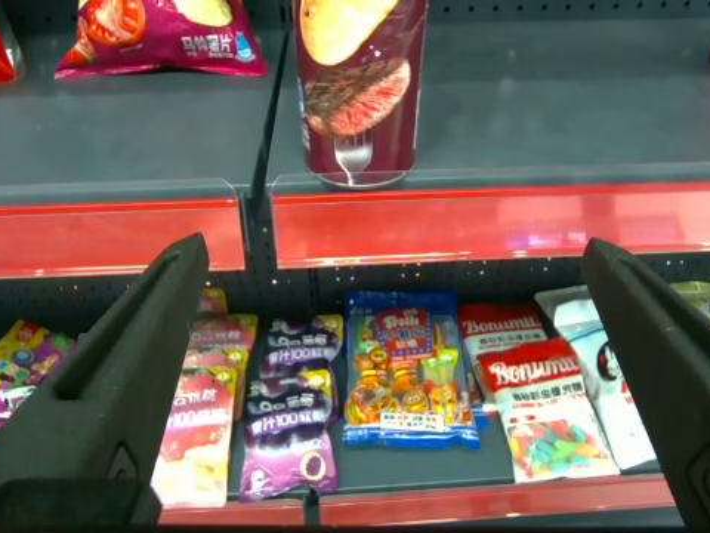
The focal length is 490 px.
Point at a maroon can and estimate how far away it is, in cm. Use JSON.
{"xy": [360, 37], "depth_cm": 21.4}
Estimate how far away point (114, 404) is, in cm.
7.8
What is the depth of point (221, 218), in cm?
26.6
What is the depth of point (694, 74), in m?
0.400
